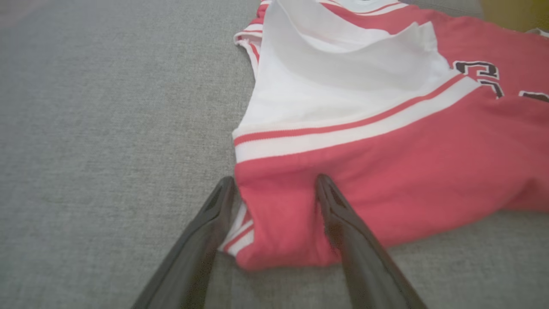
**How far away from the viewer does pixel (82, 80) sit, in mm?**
130 mm.

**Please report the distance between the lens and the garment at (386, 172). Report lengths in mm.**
101 mm.

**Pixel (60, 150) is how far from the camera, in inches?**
4.0 in.

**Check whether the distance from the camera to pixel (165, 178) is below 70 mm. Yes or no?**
No.

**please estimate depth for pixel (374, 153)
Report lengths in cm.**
10.1 cm.

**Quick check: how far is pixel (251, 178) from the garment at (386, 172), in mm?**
65 mm.

